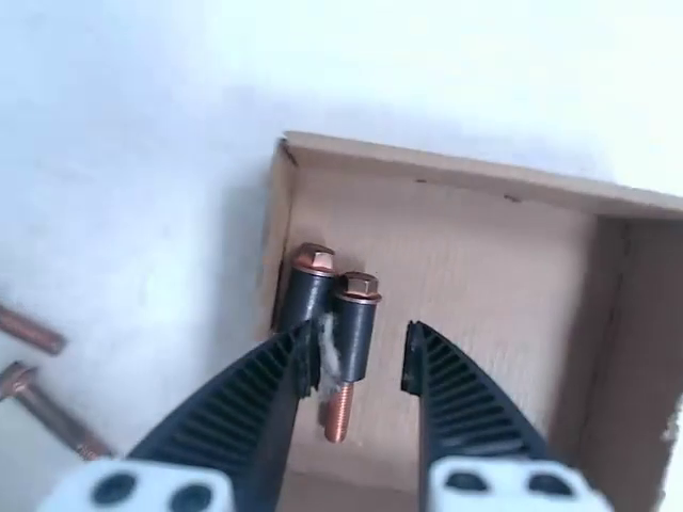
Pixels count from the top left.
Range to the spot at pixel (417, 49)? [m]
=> 0.196
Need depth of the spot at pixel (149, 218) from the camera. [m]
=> 0.203
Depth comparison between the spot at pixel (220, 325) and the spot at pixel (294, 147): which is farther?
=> spot at pixel (220, 325)
